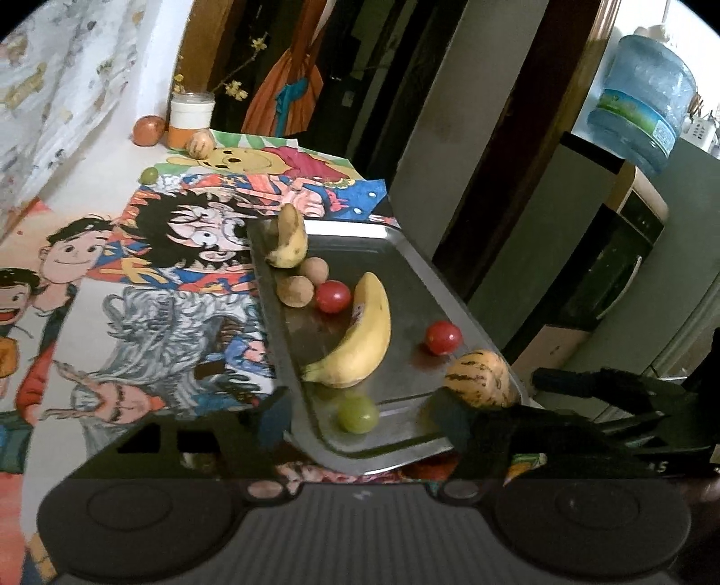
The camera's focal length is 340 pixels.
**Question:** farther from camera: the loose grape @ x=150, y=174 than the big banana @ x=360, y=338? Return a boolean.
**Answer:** True

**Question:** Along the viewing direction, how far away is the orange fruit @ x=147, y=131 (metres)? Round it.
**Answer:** 0.44 metres

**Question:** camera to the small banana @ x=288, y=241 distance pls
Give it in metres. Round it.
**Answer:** 0.31 metres

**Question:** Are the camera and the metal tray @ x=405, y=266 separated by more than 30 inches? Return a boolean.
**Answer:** False

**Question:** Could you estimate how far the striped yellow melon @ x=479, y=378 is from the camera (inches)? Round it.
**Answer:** 8 inches

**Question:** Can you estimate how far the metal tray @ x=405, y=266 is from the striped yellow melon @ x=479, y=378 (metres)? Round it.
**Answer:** 0.21 metres

